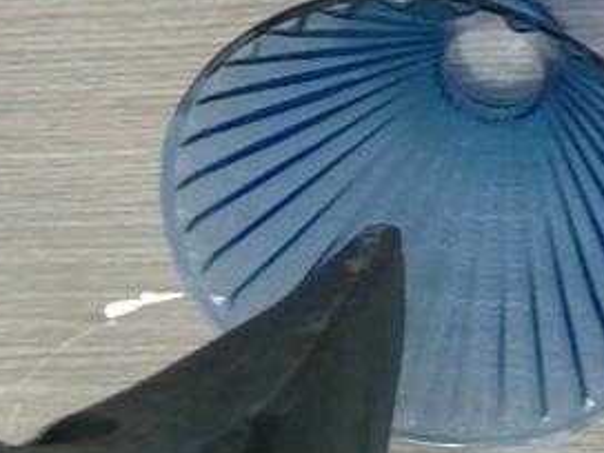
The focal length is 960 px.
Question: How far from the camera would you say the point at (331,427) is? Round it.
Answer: It's about 0.10 m away.

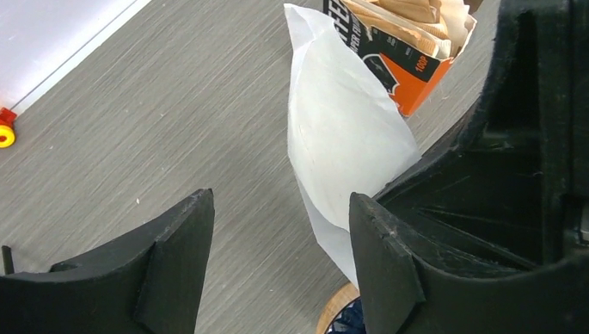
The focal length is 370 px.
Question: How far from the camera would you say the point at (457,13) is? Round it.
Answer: It's about 0.31 m away.

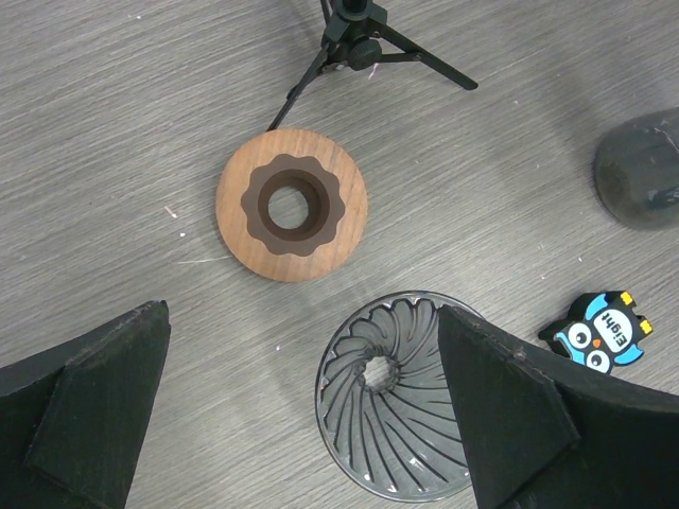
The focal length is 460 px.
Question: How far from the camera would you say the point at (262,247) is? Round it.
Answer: It's about 0.29 m away.

